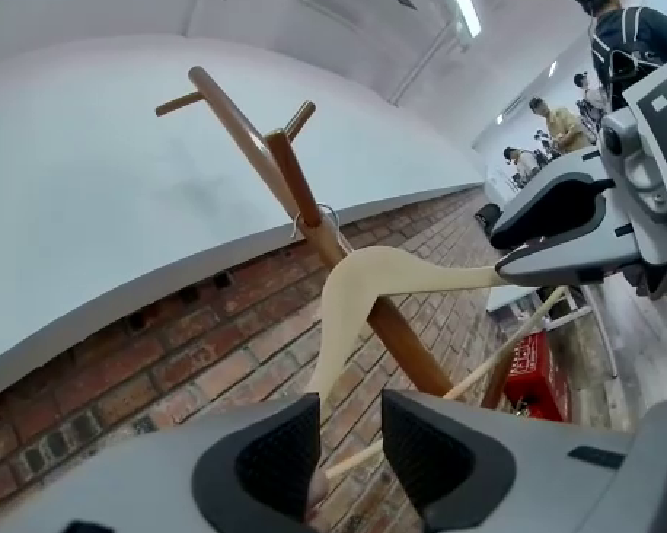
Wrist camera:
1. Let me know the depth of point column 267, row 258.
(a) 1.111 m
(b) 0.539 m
b
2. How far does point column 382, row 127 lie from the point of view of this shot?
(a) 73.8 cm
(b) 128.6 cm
b
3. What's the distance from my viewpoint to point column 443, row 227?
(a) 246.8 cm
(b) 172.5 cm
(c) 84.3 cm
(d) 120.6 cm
d
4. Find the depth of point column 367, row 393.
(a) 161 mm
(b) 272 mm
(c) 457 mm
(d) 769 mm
c
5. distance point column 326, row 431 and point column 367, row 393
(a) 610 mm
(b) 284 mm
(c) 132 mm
c
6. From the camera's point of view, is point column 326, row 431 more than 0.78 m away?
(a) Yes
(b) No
b
